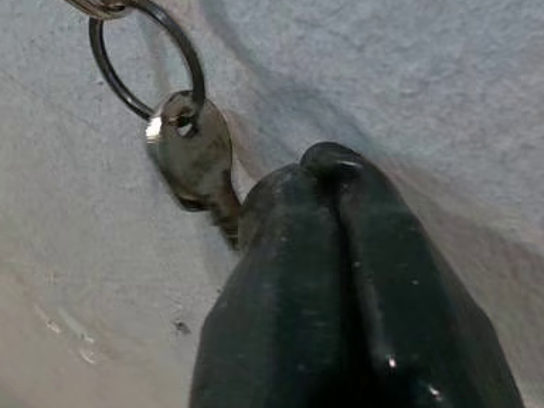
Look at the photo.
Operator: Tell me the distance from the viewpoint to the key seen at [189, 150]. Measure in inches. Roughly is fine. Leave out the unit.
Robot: 4
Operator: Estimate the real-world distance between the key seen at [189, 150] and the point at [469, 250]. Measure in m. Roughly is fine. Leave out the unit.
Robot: 0.06
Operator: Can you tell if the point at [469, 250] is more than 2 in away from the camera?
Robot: Yes
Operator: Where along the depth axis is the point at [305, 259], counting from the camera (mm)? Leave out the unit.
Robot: 70
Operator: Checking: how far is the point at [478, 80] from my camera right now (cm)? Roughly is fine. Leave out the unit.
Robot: 8
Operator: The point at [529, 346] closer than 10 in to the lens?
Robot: Yes
